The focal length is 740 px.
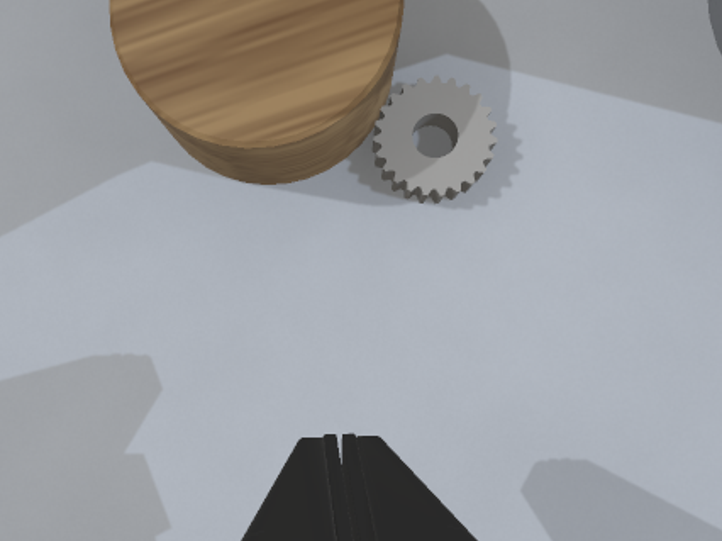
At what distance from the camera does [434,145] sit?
0.560 ft

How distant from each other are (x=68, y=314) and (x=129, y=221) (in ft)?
0.084

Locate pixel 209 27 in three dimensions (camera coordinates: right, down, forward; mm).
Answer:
(-28, -45, 138)

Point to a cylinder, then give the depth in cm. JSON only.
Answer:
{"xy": [260, 17], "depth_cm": 13.8}

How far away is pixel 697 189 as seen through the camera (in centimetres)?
17.1

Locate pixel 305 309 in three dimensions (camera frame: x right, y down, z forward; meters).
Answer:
(-0.013, 0.009, 0.166)

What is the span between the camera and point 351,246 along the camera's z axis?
168 millimetres

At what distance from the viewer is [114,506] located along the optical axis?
161mm

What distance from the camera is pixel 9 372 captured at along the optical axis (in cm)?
16.3

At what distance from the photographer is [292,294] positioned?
0.167 meters

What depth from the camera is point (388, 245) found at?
0.168 meters

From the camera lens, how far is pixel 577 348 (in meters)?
0.167

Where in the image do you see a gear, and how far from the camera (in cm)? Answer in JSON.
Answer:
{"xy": [444, 116], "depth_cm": 16.3}
